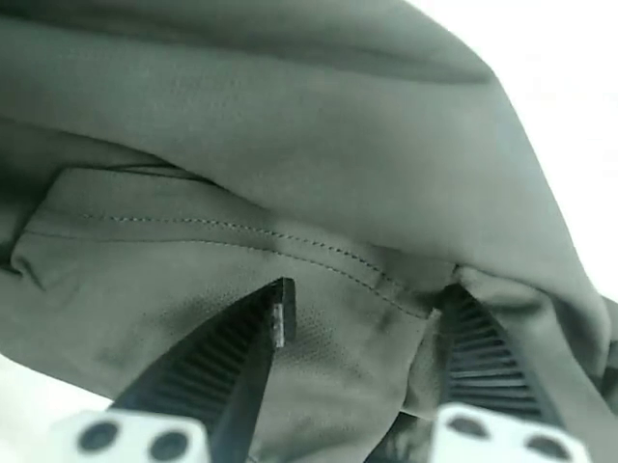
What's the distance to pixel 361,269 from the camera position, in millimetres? I'd say 133 mm.
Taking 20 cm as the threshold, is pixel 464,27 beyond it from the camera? no
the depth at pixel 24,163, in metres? Around 0.128 m.
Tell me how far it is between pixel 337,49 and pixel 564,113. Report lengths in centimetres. My estimate is 6.5 cm.
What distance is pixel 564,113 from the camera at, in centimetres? Its depth is about 11.9 cm.
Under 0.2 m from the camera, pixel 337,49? yes
